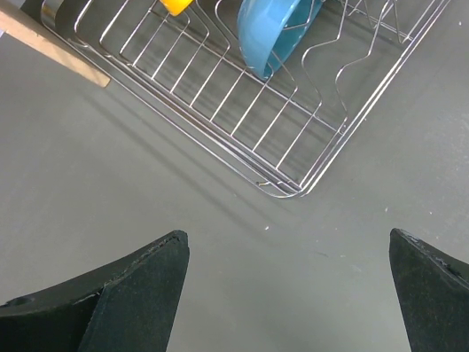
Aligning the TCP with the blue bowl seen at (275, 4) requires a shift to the left.
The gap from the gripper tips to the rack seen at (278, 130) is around 0.23m.
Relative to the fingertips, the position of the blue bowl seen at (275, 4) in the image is higher.
